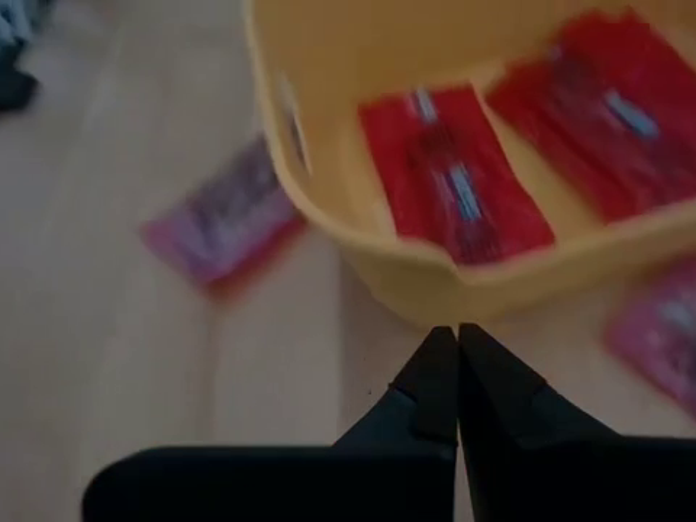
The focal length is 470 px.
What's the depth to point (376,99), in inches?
8.9 in.
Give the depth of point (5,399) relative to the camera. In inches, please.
7.5 in.
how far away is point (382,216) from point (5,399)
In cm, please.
16.0 cm.
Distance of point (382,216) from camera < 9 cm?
No.
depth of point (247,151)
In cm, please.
23.4 cm.
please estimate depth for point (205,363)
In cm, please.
18.1 cm.
